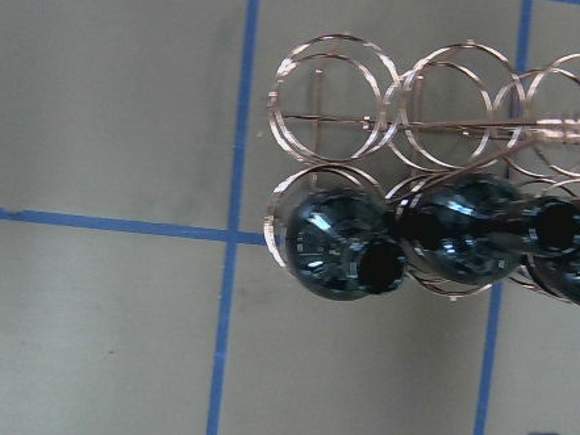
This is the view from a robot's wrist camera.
| pixel 72,88 camera distance | 50.7 cm |
| pixel 122,182 range from camera | 51.4 cm |
| viewer distance to pixel 105,348 | 52.0 cm |
| estimated depth of pixel 503,19 | 52.8 cm |
| closer to viewer pixel 170,112 vs the bottles @ 466,233 | The bottles @ 466,233 |
| distance camera to pixel 46,275 | 51.4 cm |
